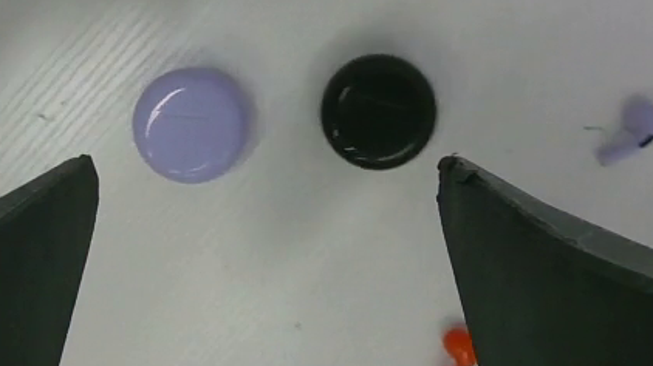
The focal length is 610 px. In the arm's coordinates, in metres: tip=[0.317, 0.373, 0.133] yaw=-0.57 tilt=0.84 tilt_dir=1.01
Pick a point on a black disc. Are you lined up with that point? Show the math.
Black disc: at (381, 111)
Where the gripper would land, going straight down: (273, 125)
Error right in the picture ≈ 0.045 m
Error up in the picture ≈ 0.008 m
Picture right, in the arm's axes = (cos(yaw), sin(yaw)) = (cos(-0.57), sin(-0.57)) = (0.842, -0.540)
Picture up, in the arm's axes = (-sin(yaw), cos(yaw)) = (0.540, 0.842)
Move = error right × picture right + error up × picture up = 0.045 × (0.842, -0.540) + 0.008 × (0.540, 0.842) = (0.042, -0.018) m
Goal = tip + move = (0.317, 0.373) + (0.042, -0.018) = (0.359, 0.355) m
Distance to move = √(0.042² + (-0.018)²) = 0.046 m
Lined up (within 0.02 m)? 0.046 ≥ 0.02, so no
